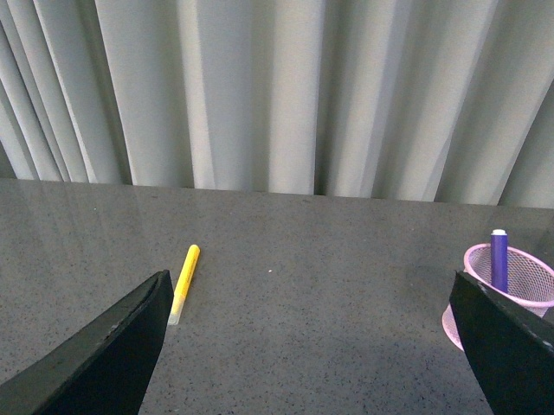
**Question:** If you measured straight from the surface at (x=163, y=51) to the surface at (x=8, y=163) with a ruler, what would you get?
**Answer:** 40.9 cm

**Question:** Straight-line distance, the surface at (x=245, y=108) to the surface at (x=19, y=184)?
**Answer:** 48.3 cm

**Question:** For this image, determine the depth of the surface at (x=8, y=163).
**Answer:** 69.1 cm

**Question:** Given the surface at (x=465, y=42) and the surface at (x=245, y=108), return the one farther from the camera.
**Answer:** The surface at (x=245, y=108)

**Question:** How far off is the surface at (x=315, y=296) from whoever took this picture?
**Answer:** 44.2 cm

